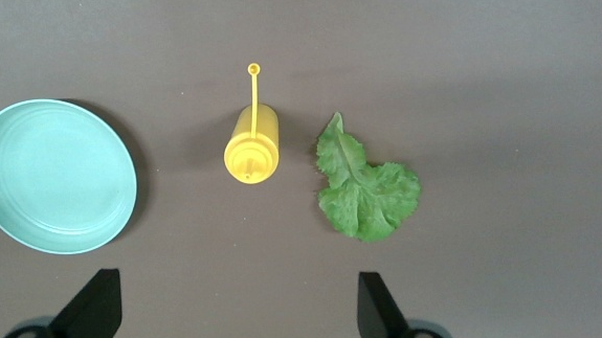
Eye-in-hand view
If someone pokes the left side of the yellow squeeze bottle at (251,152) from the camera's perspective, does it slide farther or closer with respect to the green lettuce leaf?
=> Closer.
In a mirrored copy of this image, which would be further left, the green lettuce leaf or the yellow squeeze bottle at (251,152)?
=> The green lettuce leaf.
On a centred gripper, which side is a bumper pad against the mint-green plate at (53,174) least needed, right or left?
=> Right.
